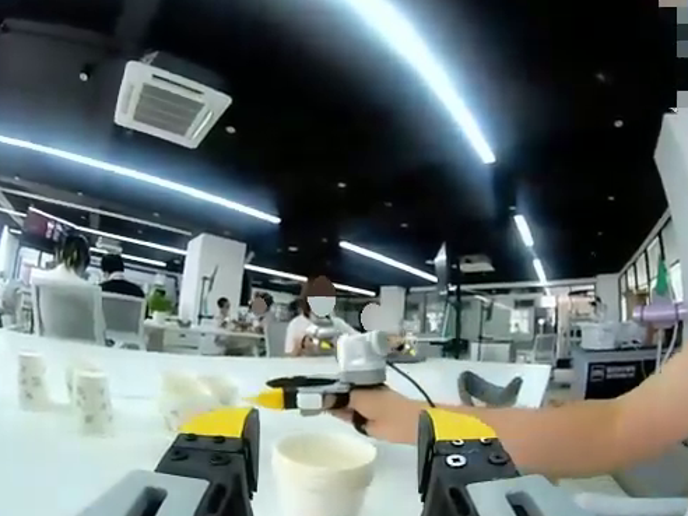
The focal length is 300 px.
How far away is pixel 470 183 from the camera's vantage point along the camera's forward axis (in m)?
3.142

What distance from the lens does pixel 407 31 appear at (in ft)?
4.505

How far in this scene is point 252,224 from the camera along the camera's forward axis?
4.701 meters

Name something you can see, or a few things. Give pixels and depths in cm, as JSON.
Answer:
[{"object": "white paper cup", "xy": [318, 494], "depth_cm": 13.2}]

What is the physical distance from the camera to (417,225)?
4293 mm

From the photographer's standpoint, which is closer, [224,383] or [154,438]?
[154,438]

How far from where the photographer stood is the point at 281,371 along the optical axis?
992 mm

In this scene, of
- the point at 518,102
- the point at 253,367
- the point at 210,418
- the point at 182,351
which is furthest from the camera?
the point at 182,351

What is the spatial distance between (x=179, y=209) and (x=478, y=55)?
4529mm

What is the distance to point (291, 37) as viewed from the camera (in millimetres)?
1596

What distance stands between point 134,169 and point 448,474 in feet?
13.858

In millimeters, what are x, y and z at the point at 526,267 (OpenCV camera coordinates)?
(3631, 141, 5104)

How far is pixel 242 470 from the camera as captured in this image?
2.57 inches

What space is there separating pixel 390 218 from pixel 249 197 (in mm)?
1992

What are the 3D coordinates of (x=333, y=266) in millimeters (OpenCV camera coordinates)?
(-192, 153, 5388)

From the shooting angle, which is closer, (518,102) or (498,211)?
(518,102)

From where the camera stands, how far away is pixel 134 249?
4990 mm

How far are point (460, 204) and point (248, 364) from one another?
3.365 m
